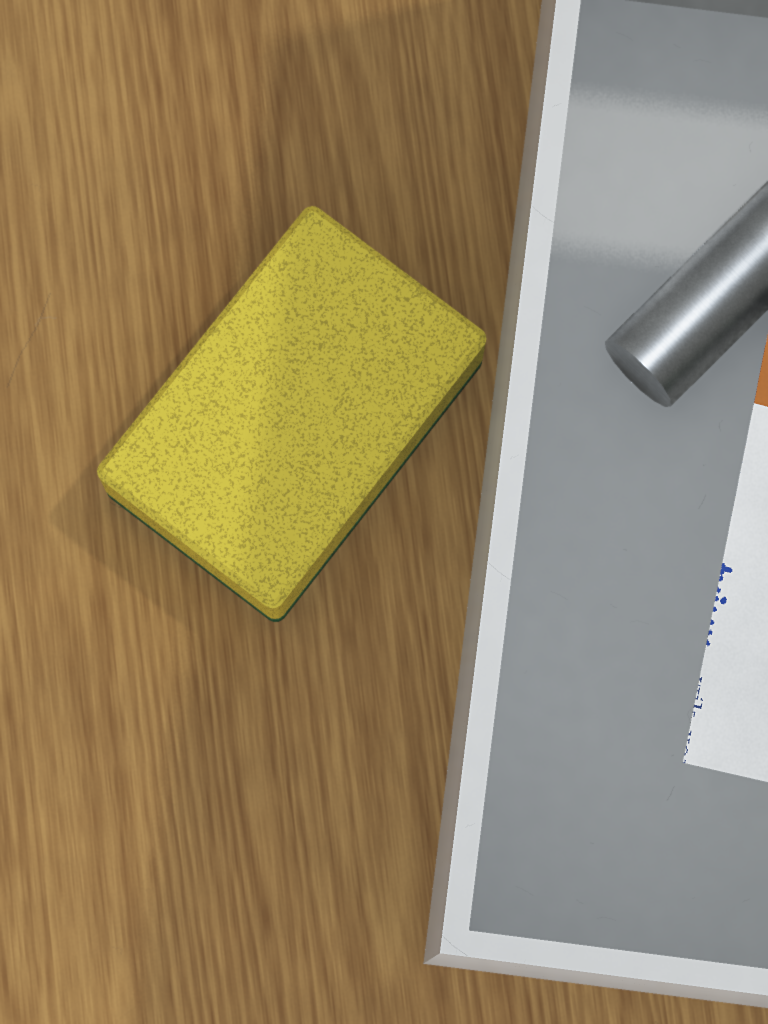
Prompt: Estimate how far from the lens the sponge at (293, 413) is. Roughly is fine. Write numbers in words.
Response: Seventy-nine centimetres

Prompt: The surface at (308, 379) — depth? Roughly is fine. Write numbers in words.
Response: Seventy-nine centimetres

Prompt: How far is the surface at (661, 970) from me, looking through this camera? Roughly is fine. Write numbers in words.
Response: Sixty-three centimetres

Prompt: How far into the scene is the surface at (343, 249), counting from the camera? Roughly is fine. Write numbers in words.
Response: Eighty centimetres

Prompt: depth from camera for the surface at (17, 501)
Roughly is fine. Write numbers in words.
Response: Eighty-two centimetres

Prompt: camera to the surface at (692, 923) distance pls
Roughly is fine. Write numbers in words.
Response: Seventy-nine centimetres

